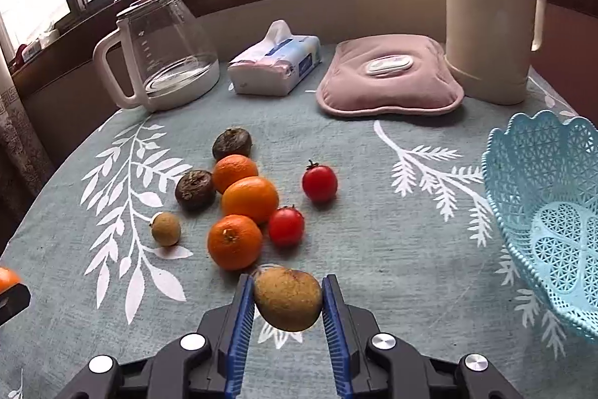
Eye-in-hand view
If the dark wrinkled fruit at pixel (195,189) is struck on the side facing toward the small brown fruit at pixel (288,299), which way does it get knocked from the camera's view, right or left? Left
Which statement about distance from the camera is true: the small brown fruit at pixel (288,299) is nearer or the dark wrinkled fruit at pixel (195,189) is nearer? The small brown fruit is nearer
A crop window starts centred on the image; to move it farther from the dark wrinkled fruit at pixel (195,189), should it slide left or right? Right
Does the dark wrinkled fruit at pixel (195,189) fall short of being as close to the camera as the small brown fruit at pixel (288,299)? Yes
